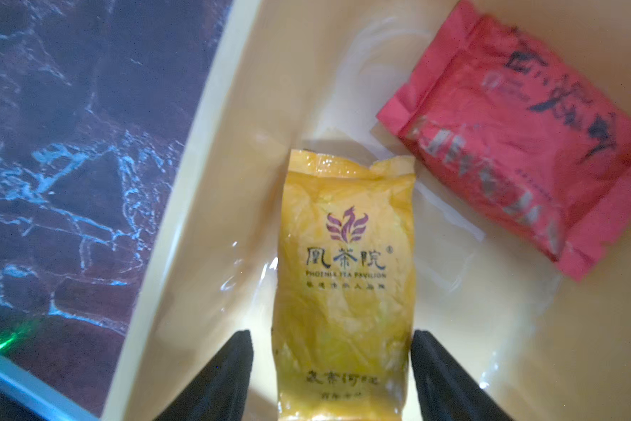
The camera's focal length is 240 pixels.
(1) If the hand sits mid-frame, which side of it, left or right, has more room to spare because of the red sachet seen at (525, 139)?
Solution: left
(2) Would a sideways shift to the camera's right take the gripper toward or away from the red sachet seen at (525, 139)?
Solution: toward
